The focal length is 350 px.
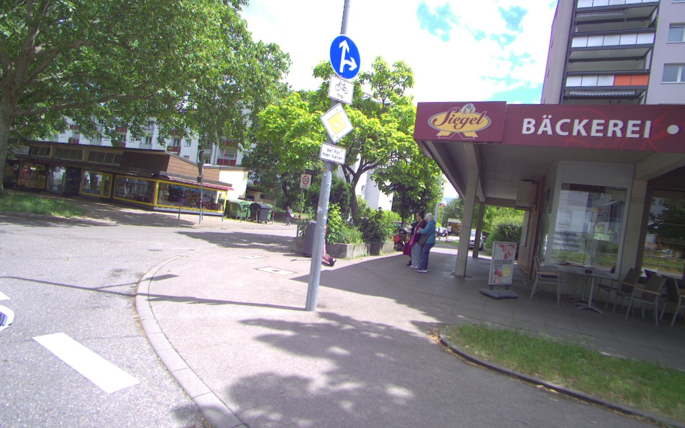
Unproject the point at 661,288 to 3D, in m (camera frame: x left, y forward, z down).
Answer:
(-6.05, 6.72, 1.20)

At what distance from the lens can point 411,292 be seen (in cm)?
733

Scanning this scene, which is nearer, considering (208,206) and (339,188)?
(339,188)

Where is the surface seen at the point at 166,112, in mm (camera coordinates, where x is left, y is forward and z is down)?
(8282, 16389, -4964)

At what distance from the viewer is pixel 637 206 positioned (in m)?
8.08

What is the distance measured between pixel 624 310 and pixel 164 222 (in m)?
19.4

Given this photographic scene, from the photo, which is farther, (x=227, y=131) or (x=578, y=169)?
(x=227, y=131)

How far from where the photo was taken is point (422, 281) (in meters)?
8.51

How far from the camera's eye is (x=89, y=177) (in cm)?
2790

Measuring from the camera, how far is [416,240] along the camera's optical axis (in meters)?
10.3

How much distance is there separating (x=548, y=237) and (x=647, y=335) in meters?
3.37

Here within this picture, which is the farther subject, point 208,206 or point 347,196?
point 208,206

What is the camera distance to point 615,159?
8051 millimetres

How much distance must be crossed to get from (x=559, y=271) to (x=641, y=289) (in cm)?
147

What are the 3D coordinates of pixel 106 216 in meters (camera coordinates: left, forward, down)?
(11.94, 17.67, -0.35)

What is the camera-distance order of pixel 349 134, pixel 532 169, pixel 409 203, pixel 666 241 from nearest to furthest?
pixel 349 134
pixel 532 169
pixel 666 241
pixel 409 203

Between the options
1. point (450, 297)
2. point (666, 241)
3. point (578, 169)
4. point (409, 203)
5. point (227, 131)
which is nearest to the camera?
point (450, 297)

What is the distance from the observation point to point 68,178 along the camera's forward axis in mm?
26892

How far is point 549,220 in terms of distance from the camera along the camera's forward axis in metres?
10.7

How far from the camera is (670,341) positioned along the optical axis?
5839 mm

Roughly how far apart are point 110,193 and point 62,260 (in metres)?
21.8

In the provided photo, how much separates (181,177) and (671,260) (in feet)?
83.0

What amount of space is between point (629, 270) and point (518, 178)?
4600 millimetres
